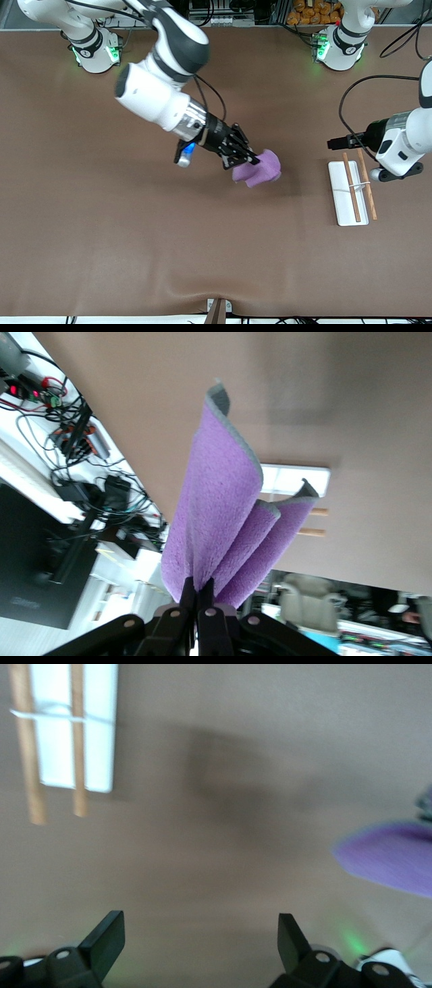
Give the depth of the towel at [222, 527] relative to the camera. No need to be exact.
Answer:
150 mm
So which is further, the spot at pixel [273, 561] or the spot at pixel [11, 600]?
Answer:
The spot at pixel [11, 600]
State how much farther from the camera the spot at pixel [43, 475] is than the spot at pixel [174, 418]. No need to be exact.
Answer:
395 mm
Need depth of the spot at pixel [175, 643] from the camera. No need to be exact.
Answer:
92 mm
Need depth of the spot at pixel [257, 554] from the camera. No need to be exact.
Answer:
183 mm
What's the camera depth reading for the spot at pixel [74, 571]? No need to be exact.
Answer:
1045 mm
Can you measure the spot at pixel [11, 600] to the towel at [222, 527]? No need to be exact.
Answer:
937 mm
